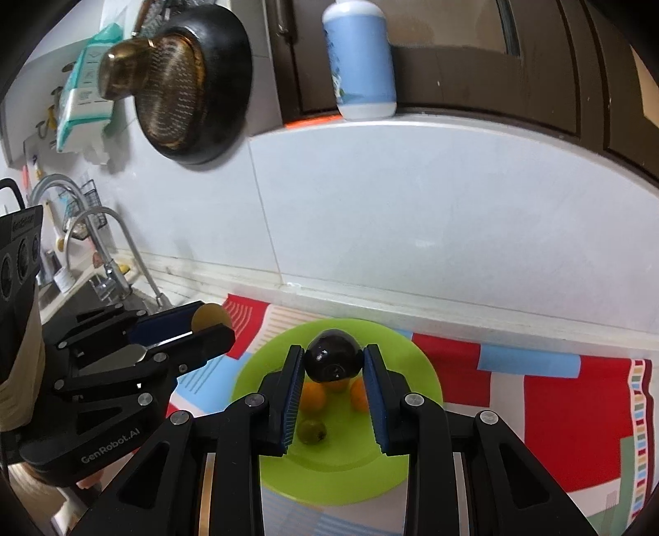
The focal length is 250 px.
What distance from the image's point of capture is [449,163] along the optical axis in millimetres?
184

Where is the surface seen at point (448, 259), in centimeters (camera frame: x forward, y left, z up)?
(24.0, -11.8, 2.5)

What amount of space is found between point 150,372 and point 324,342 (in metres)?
0.085

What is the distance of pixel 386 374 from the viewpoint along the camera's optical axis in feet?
0.316

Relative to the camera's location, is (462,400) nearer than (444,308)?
Yes

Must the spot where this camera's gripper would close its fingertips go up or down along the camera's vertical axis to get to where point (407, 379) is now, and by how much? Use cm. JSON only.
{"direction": "down", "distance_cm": 6.5}

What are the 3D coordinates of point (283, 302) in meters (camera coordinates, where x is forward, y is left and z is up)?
(0.361, 0.071, -0.028)

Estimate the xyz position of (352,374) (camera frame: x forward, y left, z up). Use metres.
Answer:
(0.119, -0.010, -0.045)

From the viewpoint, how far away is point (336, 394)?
0.828 ft

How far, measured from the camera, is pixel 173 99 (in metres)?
0.183

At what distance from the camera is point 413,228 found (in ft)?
0.777

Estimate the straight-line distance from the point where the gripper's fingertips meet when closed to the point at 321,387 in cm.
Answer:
13.0

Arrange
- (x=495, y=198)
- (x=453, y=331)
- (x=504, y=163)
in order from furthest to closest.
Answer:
1. (x=453, y=331)
2. (x=495, y=198)
3. (x=504, y=163)

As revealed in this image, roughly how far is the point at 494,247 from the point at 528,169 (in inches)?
3.36

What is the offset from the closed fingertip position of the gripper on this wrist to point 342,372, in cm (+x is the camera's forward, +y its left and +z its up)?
(-1.3, -0.3, -0.6)

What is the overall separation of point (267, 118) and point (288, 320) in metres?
0.267

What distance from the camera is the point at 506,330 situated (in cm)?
24.1

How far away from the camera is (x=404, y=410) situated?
0.247ft

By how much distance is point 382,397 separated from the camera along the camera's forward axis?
0.083m

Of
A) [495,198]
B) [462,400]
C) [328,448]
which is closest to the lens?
[495,198]

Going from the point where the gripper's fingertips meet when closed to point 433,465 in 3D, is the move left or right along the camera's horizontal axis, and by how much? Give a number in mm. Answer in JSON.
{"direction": "right", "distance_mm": 25}

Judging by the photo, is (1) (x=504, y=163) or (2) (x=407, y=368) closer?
(1) (x=504, y=163)

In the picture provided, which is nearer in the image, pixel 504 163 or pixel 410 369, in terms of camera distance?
pixel 504 163

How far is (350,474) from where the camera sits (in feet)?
0.582

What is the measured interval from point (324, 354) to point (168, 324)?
103 millimetres

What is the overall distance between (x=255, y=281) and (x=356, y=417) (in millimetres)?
243

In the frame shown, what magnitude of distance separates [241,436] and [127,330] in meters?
0.121
